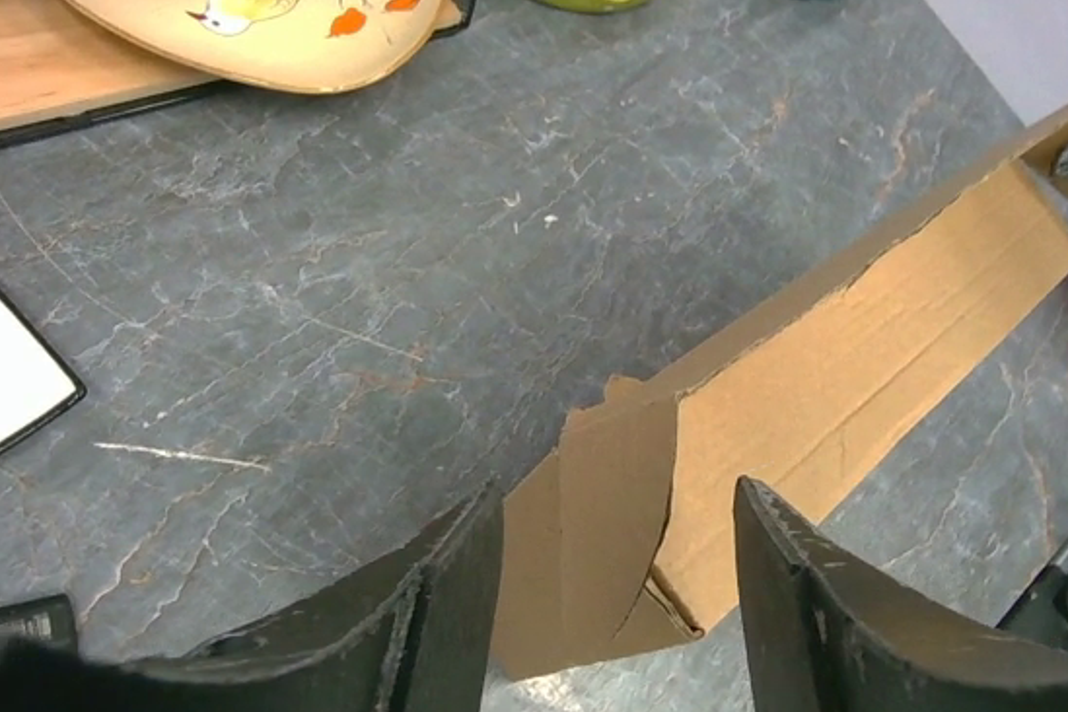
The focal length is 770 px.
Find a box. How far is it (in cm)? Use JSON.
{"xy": [798, 397], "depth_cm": 22.2}
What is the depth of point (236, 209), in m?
0.377
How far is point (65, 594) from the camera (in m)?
0.286
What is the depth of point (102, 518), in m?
0.305
